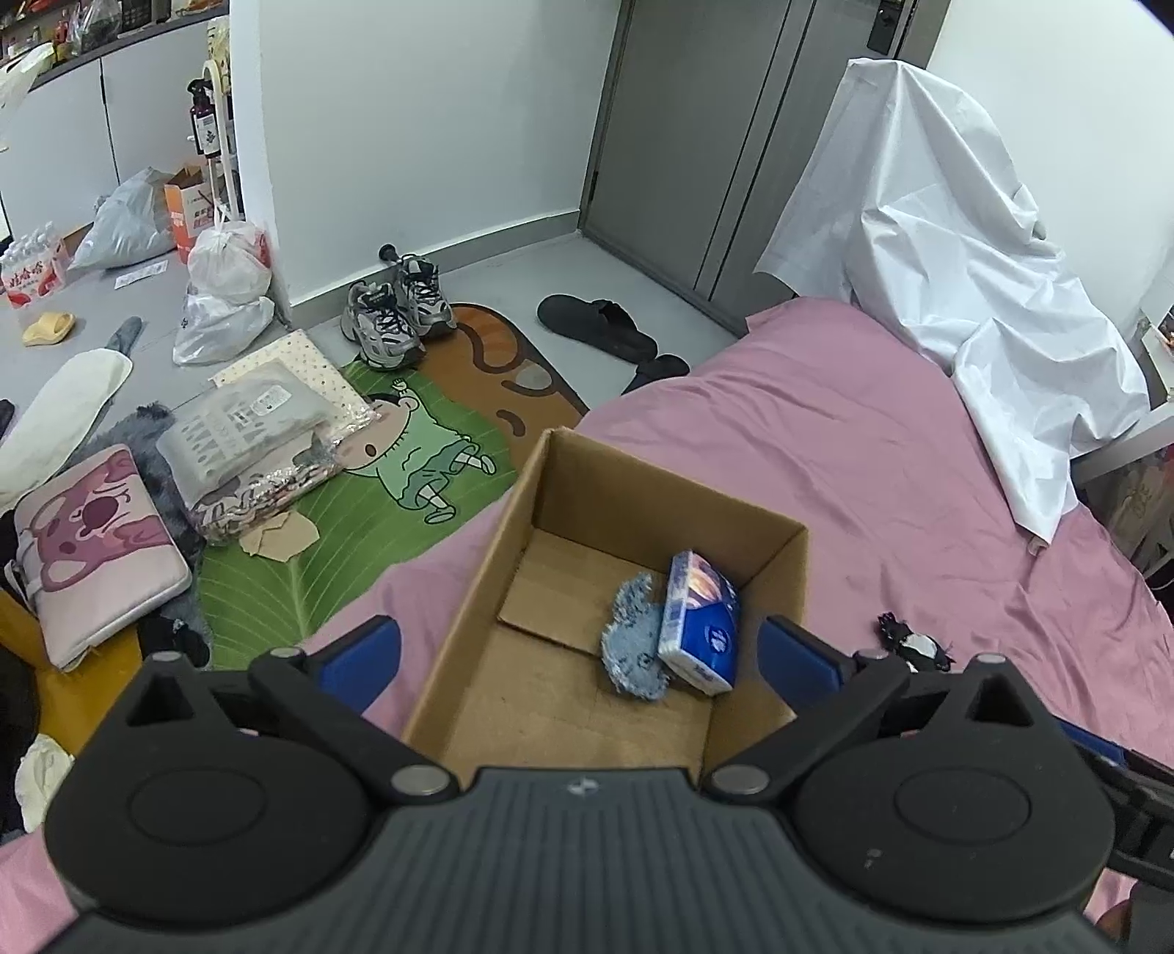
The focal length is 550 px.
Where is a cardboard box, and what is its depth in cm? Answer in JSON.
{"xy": [519, 687], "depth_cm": 29.2}
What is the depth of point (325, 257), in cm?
103.6
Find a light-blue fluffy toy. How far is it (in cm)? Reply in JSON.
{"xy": [629, 641], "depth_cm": 28.7}
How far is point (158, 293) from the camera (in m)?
1.093
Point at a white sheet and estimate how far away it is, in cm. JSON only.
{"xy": [910, 216], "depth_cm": 55.5}
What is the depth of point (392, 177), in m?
1.009
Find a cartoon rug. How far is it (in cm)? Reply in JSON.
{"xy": [458, 428], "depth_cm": 98.7}
